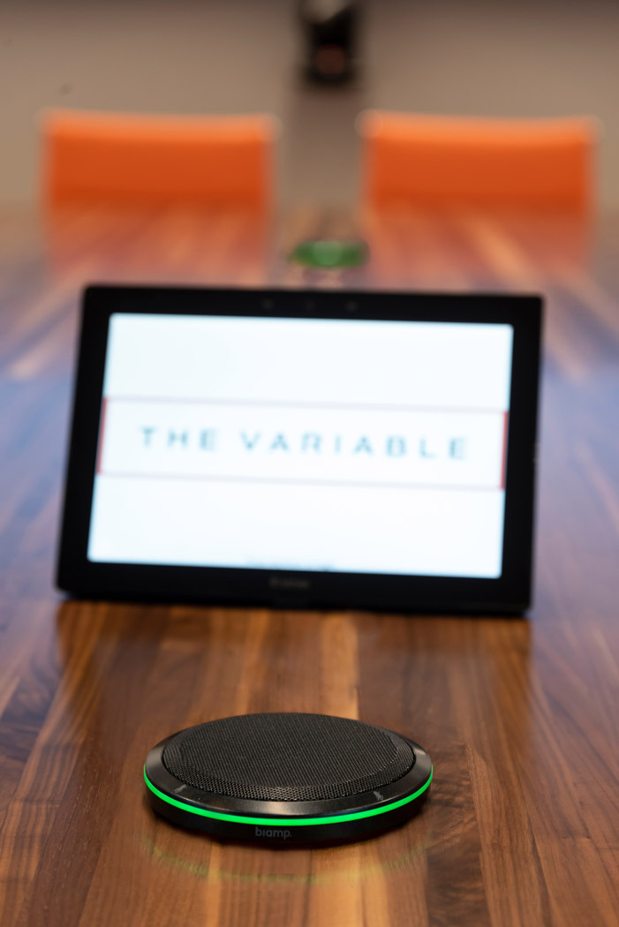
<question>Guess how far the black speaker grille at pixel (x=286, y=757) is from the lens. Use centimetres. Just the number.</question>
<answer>89.5</answer>
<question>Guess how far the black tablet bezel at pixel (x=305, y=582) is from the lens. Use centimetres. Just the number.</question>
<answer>111.0</answer>
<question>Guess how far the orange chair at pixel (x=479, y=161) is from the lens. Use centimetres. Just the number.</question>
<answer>316.7</answer>
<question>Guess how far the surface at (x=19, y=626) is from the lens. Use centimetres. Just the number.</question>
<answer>108.5</answer>
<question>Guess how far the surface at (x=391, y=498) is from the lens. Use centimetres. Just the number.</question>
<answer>111.5</answer>
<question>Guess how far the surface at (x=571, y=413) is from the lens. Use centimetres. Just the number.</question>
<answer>155.4</answer>
